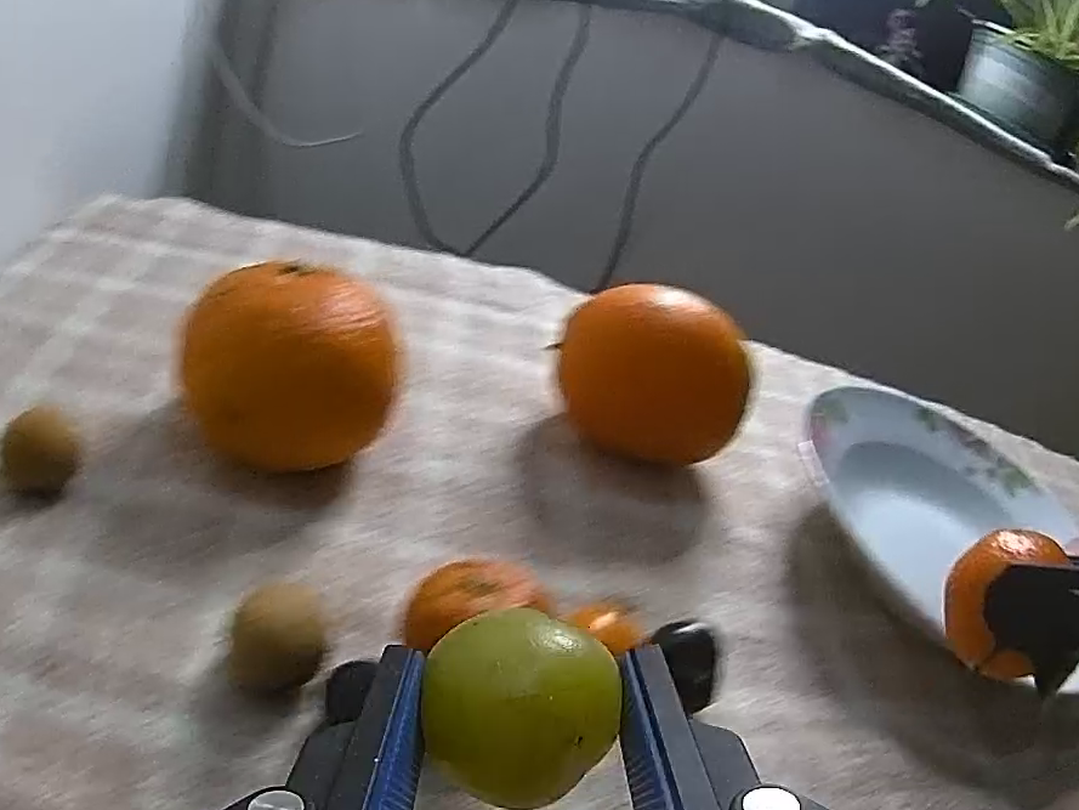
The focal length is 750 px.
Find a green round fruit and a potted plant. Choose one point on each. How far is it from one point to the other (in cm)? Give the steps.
Green round fruit: at (521, 695), depth ~ 10.6 cm
Potted plant: at (1033, 75), depth ~ 57.6 cm
Difference across the image ~ 71.4 cm
Depth difference = 57.6 - 10.6 = 47.0 cm
Total distance = sqrt(difference across the image**2 + depth difference**2) = sqrt(71.4**2 + 47.0**2) = 85.5 cm
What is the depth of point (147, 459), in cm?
21.4
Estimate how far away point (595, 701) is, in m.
0.109
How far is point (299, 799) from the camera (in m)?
0.080
